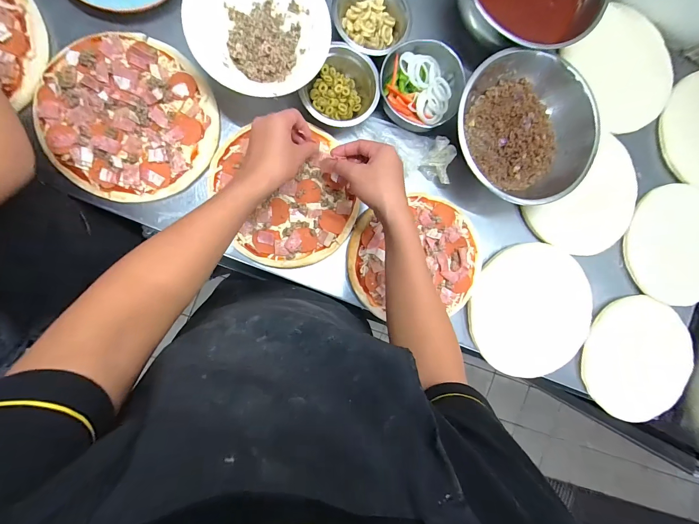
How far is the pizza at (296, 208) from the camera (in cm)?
51.7
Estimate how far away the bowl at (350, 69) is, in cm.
52.4
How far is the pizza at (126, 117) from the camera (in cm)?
48.0
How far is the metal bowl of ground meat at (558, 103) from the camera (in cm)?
54.0
